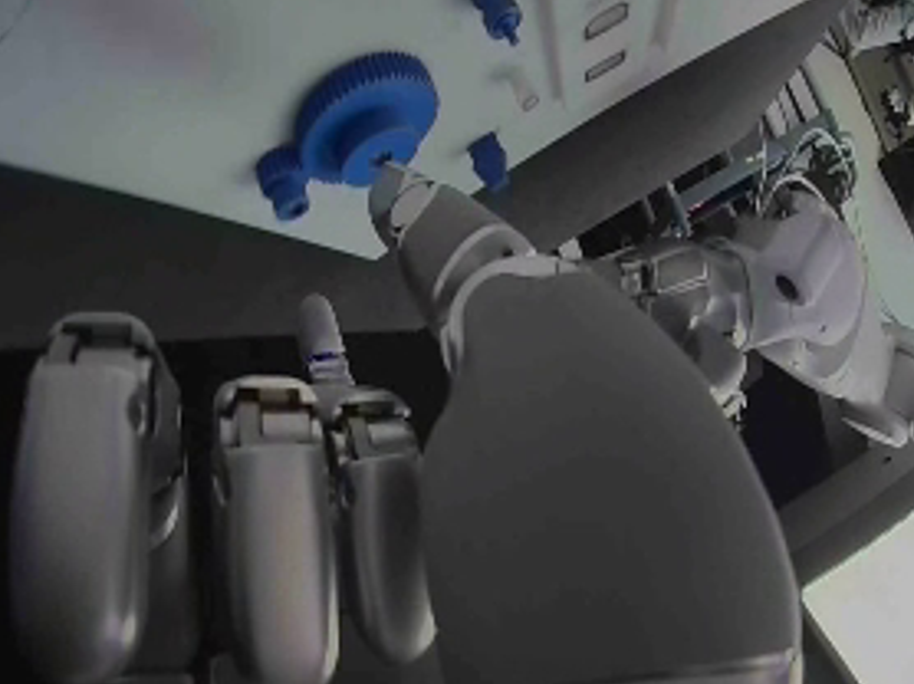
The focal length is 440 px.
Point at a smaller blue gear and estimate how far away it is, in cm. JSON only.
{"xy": [366, 113], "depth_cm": 15.6}
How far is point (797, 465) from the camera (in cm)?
236.4
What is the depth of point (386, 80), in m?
0.147
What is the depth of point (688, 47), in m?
0.229
